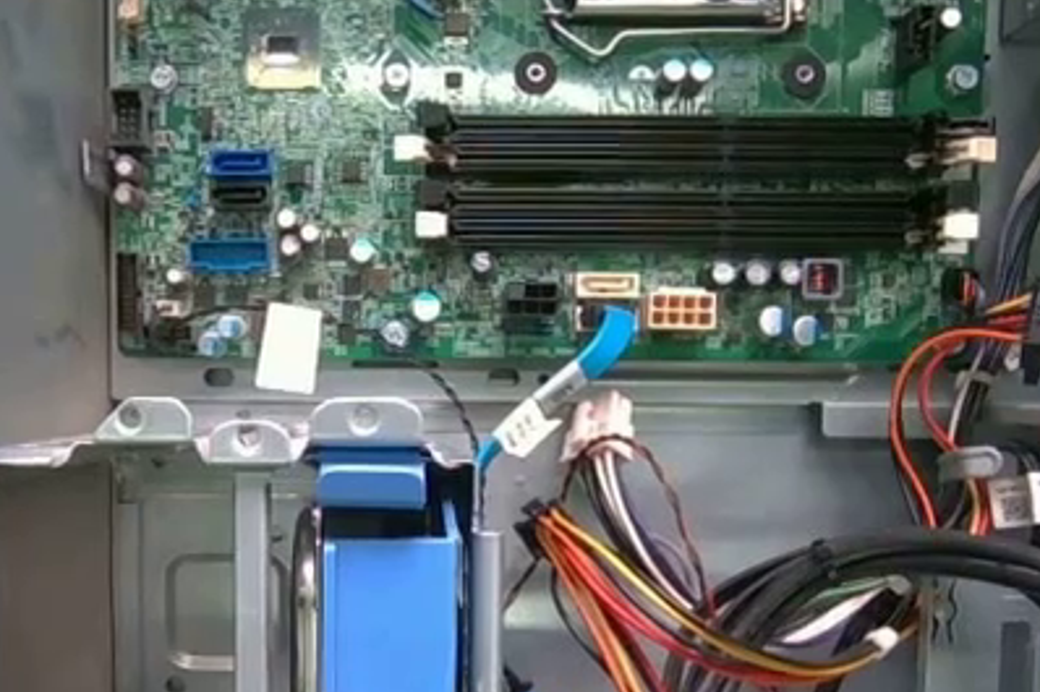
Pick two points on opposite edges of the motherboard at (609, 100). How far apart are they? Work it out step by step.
Physical size ≈ 24.6 cm
Edges: (113, 100), (983, 100)
Size in pixels = 983 − 113 = 870 px
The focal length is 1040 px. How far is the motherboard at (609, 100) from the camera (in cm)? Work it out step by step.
Distance = focal length × physical size ÷ size in pixels = 1040 × 24.6 ÷ 870 = 29.4 cm
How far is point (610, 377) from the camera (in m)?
0.306
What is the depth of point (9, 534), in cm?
22.6
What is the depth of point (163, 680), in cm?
32.2
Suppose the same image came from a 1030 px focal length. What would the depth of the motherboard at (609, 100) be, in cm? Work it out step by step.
Distance = focal length × physical size ÷ size in pixels = 1030 × 24.6 ÷ 870 = 29.1 cm
